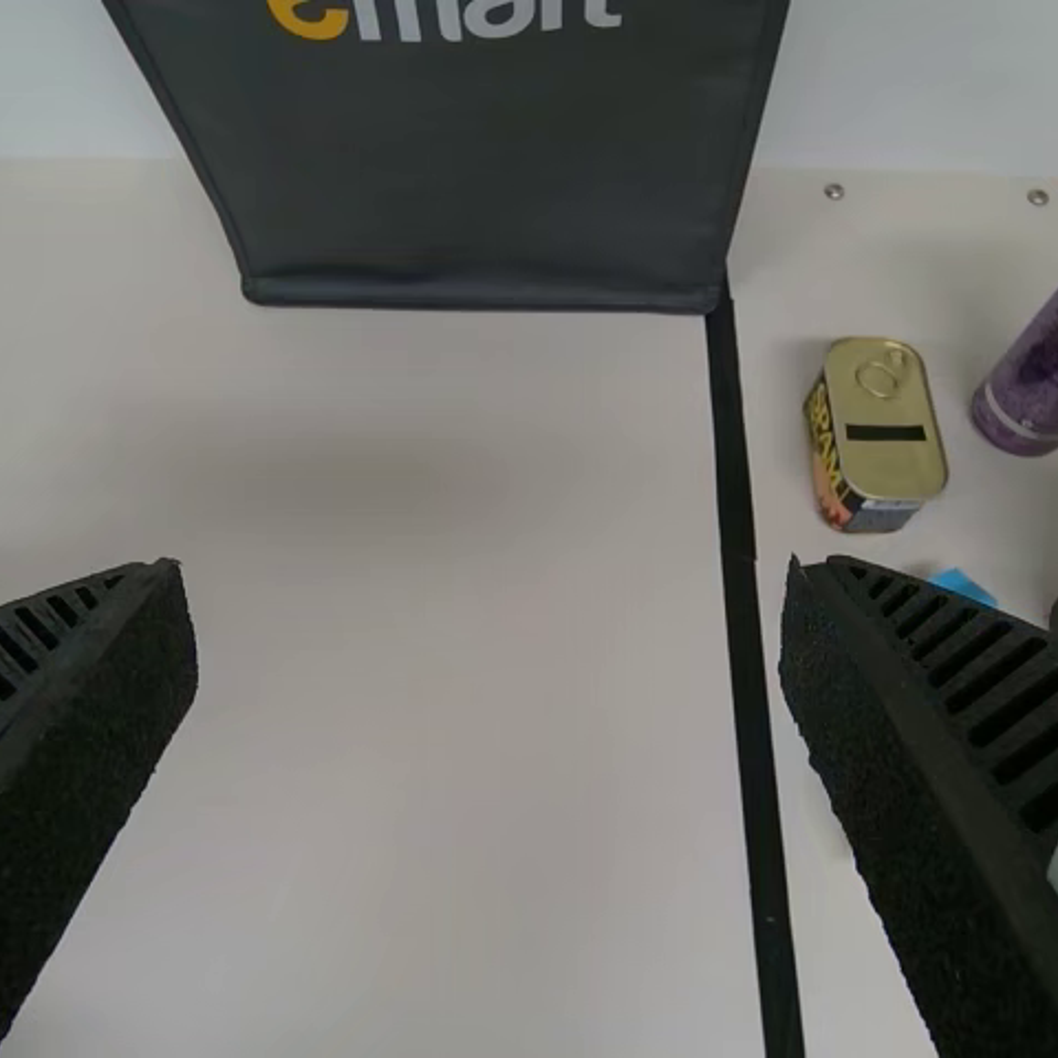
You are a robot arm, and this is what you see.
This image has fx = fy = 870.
Is the strip of image to the left of the black strip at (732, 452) narrower than the strip to its right?
Answer: no
If someone looks at this photo as it is, which side, right or left, should they search for the black strip?
Answer: right
